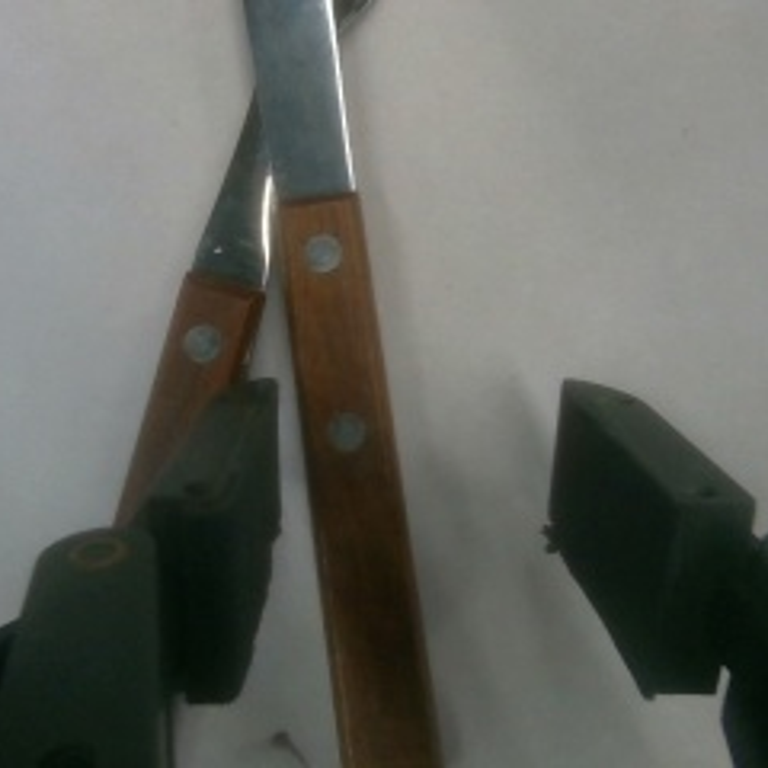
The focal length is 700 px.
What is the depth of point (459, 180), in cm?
12.0
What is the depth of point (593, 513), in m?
0.085
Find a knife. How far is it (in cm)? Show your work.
Position in the image: (372, 612)
Endpoints: (299, 388), (385, 376)
Apparent size = √((385 - 299)² + (388 - 376)²) = 87 px
Physical size ≈ 1.4 cm
Depth = focal length × physical size / apparent size = 700 × 1.4 / 87 = 11.3 cm
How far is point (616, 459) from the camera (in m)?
0.080
